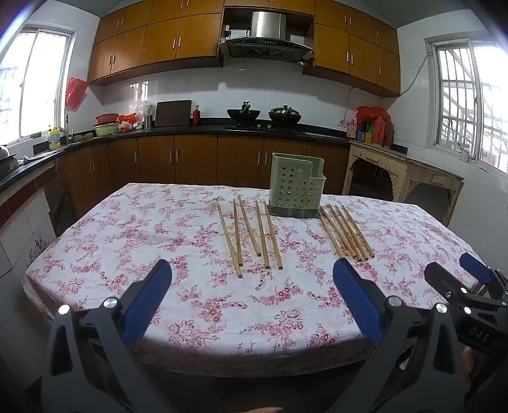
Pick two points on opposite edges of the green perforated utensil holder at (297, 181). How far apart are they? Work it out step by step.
Actual size: about 13.1 cm
Edges: (270, 184), (323, 188)
Size in the image = sqrt((323 - 270)^2 + (188 - 184)^2) = 53 px
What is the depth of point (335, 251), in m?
0.358
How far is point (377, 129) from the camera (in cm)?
167.4
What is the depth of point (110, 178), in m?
1.582
